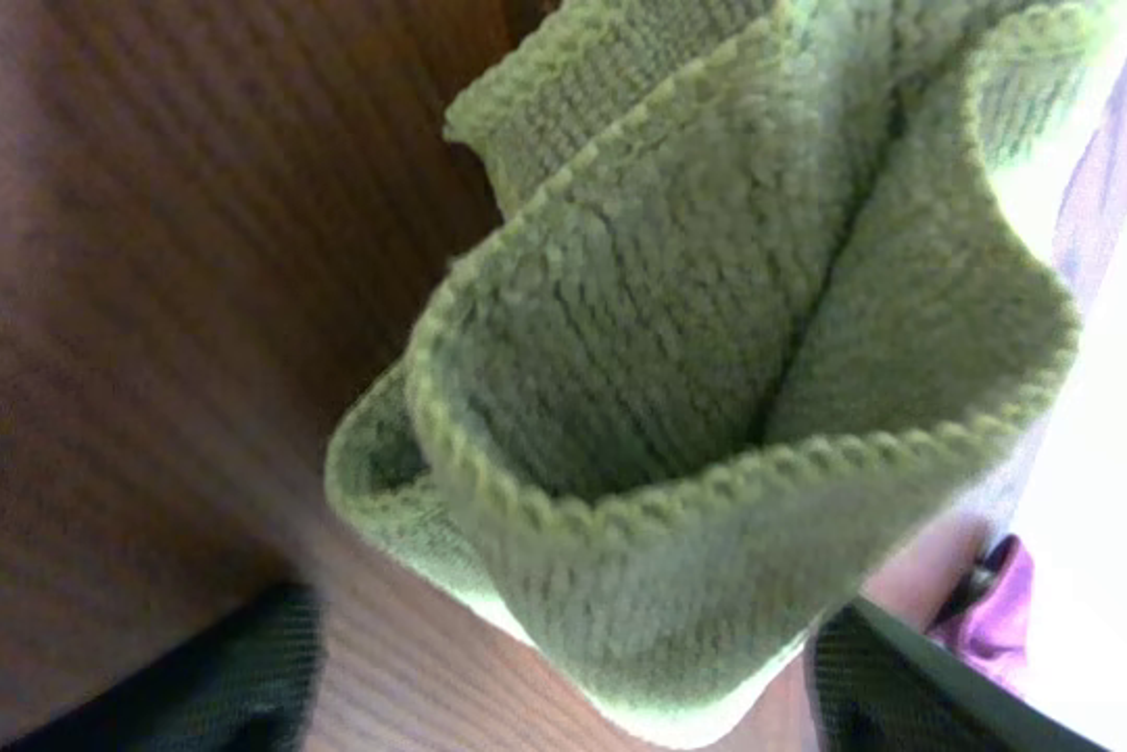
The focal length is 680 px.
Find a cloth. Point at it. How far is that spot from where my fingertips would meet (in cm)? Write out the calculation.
Where the fingertips would meet: pixel (550, 617), depth ≈ 9.5 cm
Cloth: pixel (744, 345), depth ≈ 7.9 cm
Ahead = object depth - fingertip depth = 7.9 - 9.5 = -1.6 cm
Right of the fingertips ≈ 2.3 cm
Down from the fingertips ≈ -3.7 cm
Total distance = √(ahead² + right² + down²) = √((-1.6)² + 2.3² + (-3.7)²) = 4.6 cm
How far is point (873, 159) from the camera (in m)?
0.07
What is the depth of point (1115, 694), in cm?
80.7
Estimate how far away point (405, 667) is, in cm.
12.2
